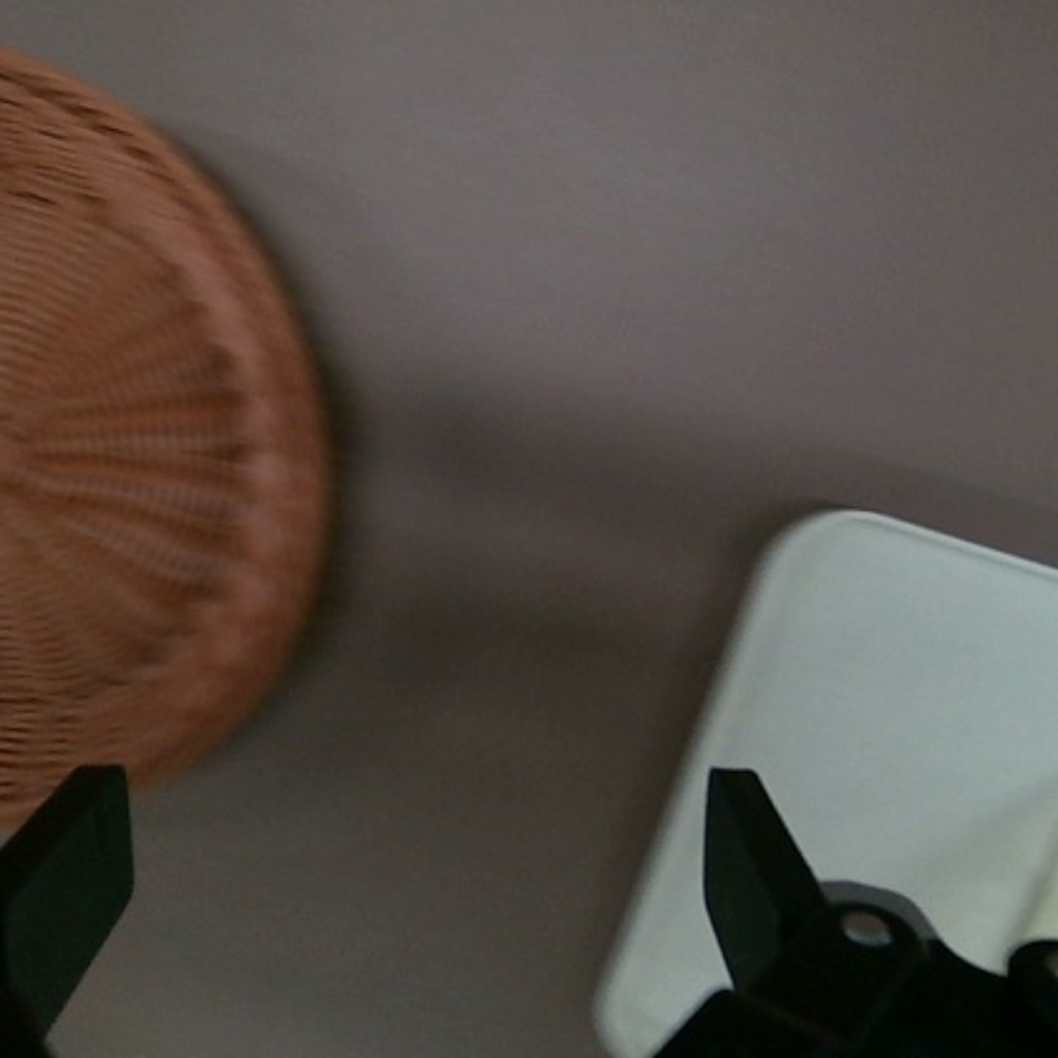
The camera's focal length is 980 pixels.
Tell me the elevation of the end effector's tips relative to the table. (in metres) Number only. 0.227
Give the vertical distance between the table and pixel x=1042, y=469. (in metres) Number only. 0.000
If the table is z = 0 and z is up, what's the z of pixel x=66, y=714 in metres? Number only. 0.016
